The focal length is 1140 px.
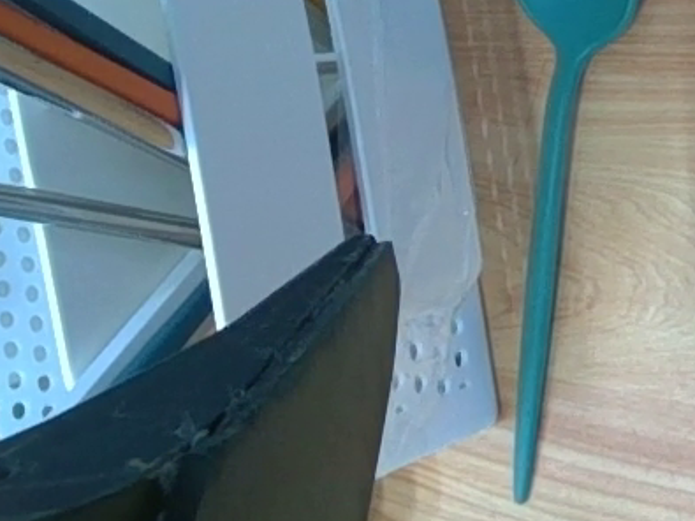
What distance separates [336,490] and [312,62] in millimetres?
128

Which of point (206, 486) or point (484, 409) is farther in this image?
point (484, 409)

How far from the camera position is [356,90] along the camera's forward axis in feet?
0.854

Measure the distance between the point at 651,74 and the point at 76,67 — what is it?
0.162 m

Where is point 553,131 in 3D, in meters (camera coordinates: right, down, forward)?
(0.058, -0.036, 0.311)

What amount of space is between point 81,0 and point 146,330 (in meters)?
0.069

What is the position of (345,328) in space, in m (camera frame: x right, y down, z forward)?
(0.000, 0.007, 0.124)

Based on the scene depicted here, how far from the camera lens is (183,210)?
0.253 meters

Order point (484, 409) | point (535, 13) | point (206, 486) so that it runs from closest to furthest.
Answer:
point (206, 486)
point (535, 13)
point (484, 409)

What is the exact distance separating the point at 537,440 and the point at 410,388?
5.0 cm

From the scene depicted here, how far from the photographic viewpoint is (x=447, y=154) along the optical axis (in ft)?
0.999

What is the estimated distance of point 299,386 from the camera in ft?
0.348

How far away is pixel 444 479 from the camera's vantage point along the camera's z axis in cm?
36.4

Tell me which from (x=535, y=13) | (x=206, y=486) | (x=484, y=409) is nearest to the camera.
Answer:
(x=206, y=486)

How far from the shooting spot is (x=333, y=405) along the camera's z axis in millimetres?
120

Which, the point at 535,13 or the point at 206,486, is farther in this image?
the point at 535,13

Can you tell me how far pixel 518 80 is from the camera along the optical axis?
32.2 centimetres

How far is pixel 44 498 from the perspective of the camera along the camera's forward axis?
72mm

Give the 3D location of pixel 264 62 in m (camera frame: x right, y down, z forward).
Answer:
(-0.015, -0.038, 0.223)

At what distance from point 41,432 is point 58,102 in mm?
106

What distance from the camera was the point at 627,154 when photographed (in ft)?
0.987

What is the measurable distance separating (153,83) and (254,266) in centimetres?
3.9
